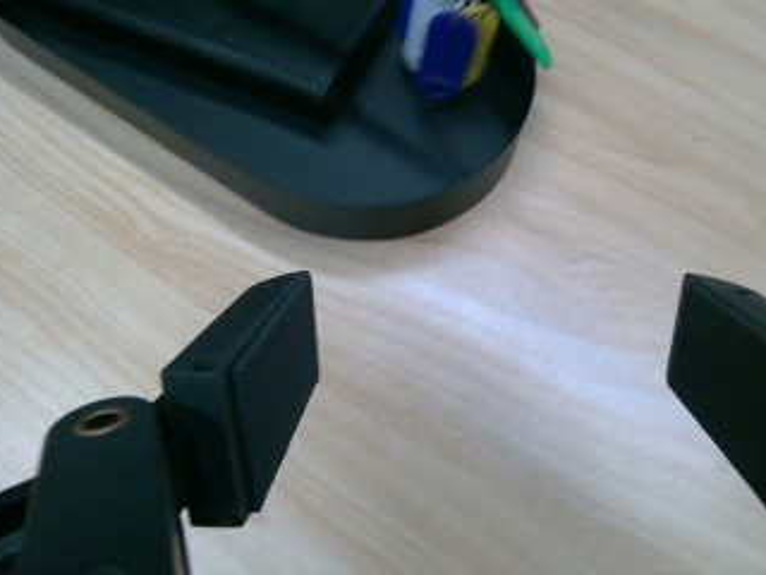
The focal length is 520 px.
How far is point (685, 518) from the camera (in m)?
0.20
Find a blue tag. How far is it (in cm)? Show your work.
Pixel: (451, 44)
Endpoints: (425, 48), (468, 63)
Size in pixels = √((468 − 425)² + (63 − 48)²) = 46 px
Actual size ≈ 2.0 cm
Distance from the camera = focal length × actual size / size in pixels = 520 × 2.0 / 46 = 22.6 cm
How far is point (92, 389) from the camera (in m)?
0.19
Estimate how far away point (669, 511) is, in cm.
19.8
